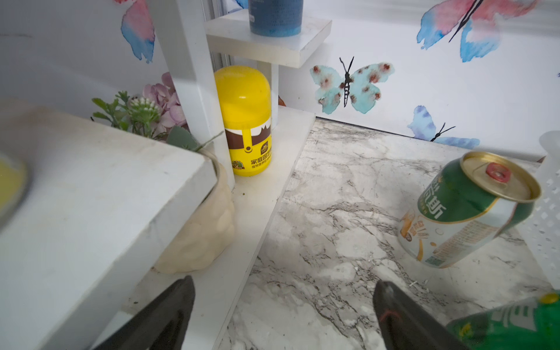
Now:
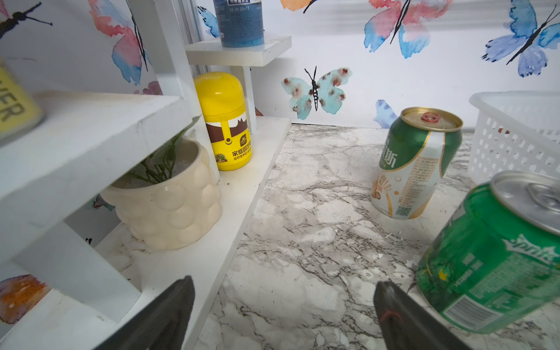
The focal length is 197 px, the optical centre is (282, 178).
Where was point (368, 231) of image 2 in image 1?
[391, 274]
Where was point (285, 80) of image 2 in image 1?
[315, 68]
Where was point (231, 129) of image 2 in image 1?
[253, 138]
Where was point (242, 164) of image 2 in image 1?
[260, 171]
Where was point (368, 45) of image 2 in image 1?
[421, 40]
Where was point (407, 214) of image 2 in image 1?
[438, 264]
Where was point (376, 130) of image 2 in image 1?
[409, 140]
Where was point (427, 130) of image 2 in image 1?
[494, 196]
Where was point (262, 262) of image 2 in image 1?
[275, 296]
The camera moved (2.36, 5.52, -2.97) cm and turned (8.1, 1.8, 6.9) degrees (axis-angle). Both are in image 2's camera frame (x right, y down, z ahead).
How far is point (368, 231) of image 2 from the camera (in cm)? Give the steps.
In image 1: (391, 274)
Lens distortion: small, but non-square pixels can throw off triangulation
Estimated depth ~ 23.5 cm
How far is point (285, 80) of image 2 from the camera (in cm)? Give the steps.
In image 1: (315, 68)
Lens distortion: small, but non-square pixels can throw off triangulation
Estimated depth ~ 45.1 cm
